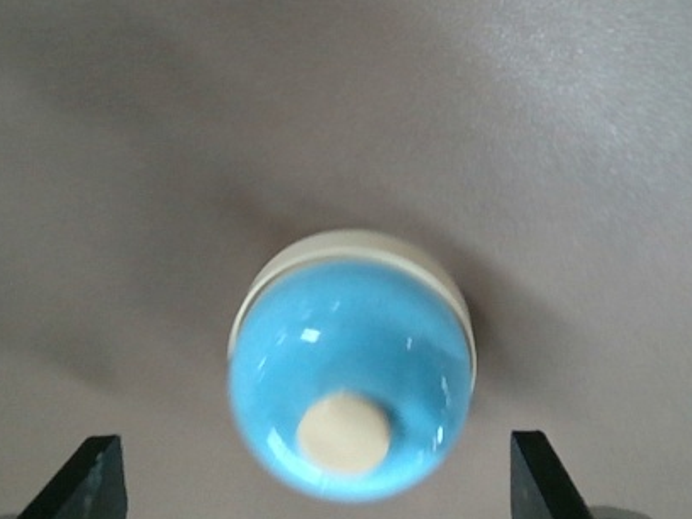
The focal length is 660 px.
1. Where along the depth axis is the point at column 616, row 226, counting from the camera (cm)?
16.0 cm
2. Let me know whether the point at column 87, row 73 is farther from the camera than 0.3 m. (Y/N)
N
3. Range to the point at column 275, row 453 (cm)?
14.9 cm
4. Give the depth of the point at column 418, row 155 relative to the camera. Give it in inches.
6.2 in
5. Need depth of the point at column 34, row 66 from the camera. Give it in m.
0.155 m
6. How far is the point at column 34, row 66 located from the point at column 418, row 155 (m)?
0.095 m
